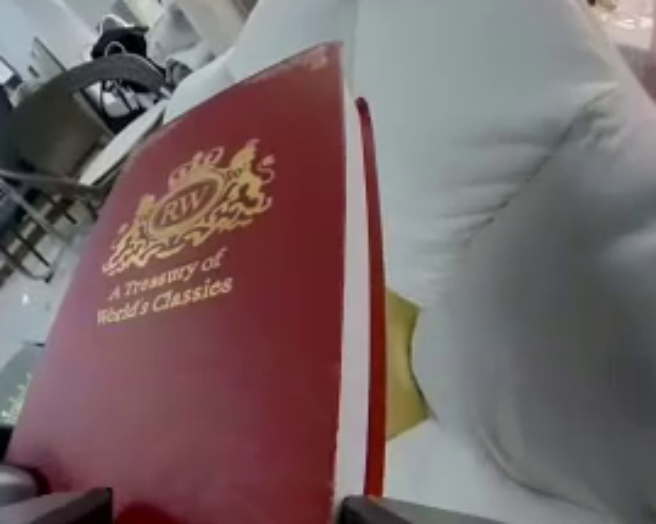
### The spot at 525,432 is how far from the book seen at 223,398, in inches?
approximately 10.2 in

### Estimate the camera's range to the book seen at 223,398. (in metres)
approximately 0.093 m

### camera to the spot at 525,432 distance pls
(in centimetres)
approximately 25.9 cm

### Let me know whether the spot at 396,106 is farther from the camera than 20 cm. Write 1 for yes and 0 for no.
1

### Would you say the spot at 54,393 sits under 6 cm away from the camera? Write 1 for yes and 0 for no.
0

